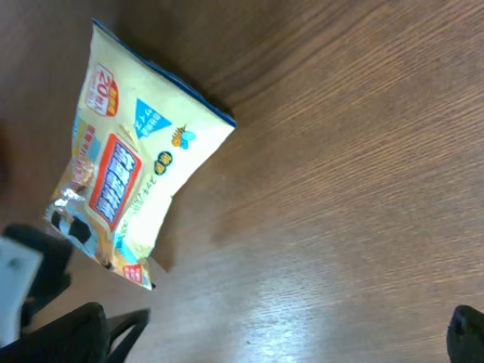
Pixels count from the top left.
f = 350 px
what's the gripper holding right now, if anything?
nothing that i can see
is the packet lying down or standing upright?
it's lying down on the wooden surface.
Give the along-axis distance from the fingertip plane to the snack packet @ 123,178. A rough figure will do. Reply in plain English.
0.21 m from the fingertips.
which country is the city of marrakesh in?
morocco
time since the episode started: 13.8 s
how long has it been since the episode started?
it's been 13.8 s since the episode started.
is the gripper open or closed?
looks open
